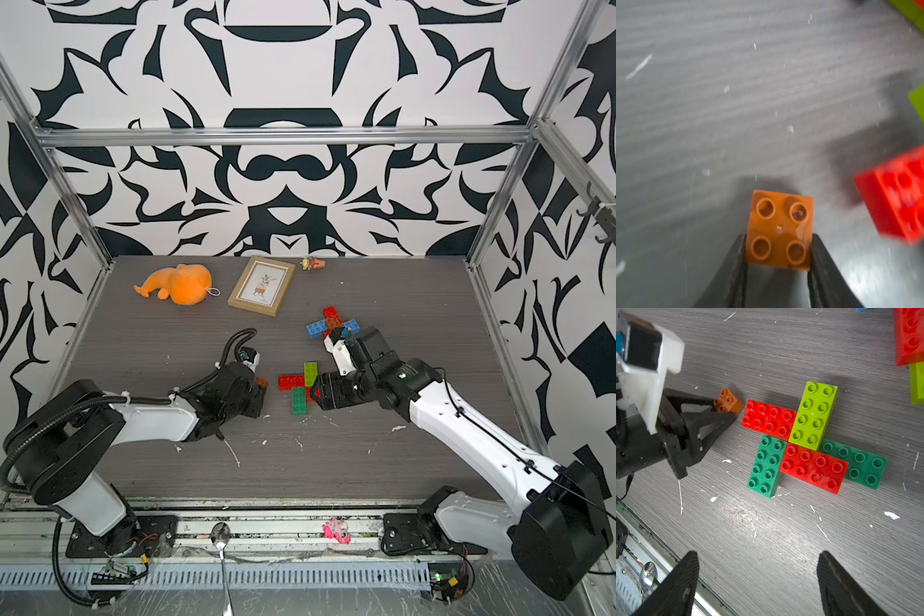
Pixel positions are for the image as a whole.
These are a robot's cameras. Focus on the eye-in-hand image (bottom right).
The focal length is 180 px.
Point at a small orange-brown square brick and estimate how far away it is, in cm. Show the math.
Location: (727, 401)
Endpoints: (719, 396), (739, 412)
Apparent size = √((739 - 719)² + (412 - 396)²) = 26 px
True size ≈ 3.6 cm
Distance = focal length × true size / apparent size = 180 × 3.6 / 26 = 24.9 cm
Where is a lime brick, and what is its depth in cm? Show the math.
Location: (815, 414)
Endpoints: (798, 410), (828, 419)
Apparent size = √((828 - 798)² + (419 - 410)²) = 31 px
True size ≈ 3.2 cm
Distance = focal length × true size / apparent size = 180 × 3.2 / 31 = 18.6 cm
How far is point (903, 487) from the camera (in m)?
0.183
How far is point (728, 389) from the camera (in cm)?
25.7
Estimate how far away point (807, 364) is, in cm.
23.2
